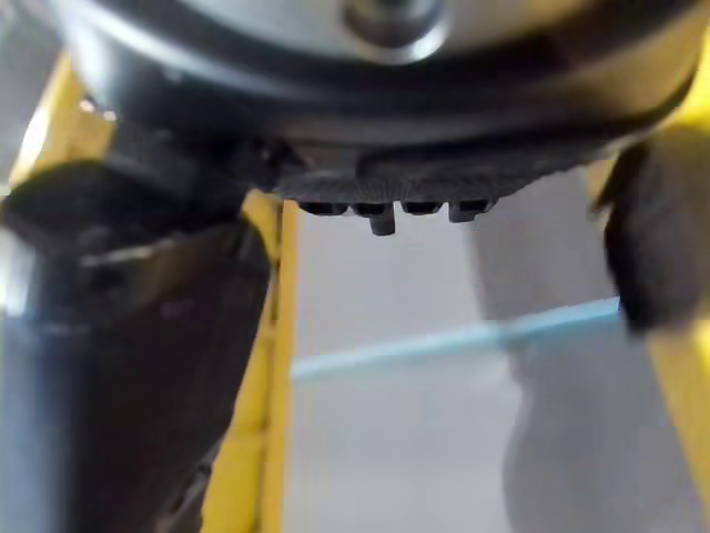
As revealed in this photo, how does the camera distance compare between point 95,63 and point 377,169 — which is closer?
point 95,63

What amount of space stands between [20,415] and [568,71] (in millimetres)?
81

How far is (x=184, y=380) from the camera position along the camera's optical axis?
51 mm

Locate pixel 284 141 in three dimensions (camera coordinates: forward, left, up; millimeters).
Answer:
(55, 13, 21)

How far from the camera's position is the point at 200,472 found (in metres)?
0.062

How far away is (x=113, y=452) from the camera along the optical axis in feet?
0.146

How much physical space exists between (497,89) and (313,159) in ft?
0.103

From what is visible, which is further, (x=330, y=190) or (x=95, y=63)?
(x=330, y=190)

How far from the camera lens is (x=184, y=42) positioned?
0.140 feet

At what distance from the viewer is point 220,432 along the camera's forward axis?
63 millimetres

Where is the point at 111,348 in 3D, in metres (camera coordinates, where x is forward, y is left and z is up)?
(0.041, 0.031, -0.009)

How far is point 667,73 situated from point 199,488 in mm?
100

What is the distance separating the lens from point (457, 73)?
51mm

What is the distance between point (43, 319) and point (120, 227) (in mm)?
13

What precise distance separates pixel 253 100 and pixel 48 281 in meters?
0.033

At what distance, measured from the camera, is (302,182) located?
0.219 feet

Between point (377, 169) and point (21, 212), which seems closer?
point (21, 212)

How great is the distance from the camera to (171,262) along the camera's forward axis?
0.145 ft

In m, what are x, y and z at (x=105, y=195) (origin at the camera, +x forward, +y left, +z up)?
(0.043, 0.033, 0.010)

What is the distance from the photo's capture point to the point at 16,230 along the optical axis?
0.118 ft
